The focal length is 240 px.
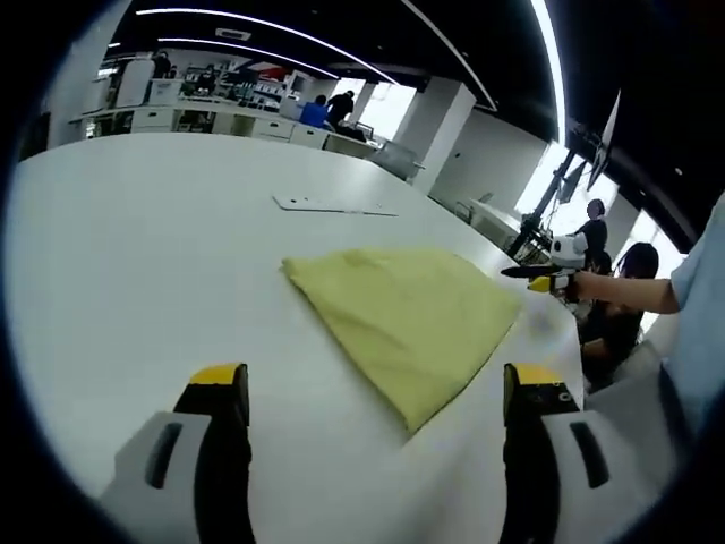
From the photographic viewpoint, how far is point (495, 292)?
1.382 feet

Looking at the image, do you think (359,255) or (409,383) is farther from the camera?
(359,255)

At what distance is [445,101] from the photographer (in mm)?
3243

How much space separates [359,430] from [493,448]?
128mm

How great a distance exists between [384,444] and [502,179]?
4.921 m

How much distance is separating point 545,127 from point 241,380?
506.5 cm

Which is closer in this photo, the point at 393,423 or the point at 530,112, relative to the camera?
the point at 393,423

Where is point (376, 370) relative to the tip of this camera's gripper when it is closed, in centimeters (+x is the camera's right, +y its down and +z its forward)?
(0.5, 3.3, 5.8)

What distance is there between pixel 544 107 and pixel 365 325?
173.10 inches

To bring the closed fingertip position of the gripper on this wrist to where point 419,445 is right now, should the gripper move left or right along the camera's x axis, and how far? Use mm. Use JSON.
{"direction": "right", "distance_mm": 37}

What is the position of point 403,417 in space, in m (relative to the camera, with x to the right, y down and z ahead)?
(0.023, 0.115, 0.156)

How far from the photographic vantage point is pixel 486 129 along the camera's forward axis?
3.915 meters

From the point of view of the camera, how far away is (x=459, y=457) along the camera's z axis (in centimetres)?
13.5

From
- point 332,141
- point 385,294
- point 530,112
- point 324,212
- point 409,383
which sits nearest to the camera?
point 409,383

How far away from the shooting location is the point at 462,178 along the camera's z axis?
4418 millimetres

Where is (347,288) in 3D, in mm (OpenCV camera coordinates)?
(-28, 22, 249)

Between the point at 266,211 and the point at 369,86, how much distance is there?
6423mm

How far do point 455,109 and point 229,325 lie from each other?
4493mm

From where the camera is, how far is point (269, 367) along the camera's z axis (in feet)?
0.488

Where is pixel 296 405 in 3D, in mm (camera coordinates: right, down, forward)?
(-52, 92, 135)

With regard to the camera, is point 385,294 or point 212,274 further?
point 385,294

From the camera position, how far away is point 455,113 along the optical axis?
11.169 ft

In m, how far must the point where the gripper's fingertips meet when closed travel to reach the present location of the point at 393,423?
0.073

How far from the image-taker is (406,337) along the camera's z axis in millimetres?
228

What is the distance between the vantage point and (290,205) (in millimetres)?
366

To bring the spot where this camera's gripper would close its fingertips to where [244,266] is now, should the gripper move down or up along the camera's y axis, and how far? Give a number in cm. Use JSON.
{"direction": "up", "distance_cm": 5.1}

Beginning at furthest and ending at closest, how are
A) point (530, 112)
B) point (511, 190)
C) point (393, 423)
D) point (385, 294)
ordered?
point (511, 190) > point (530, 112) > point (385, 294) > point (393, 423)
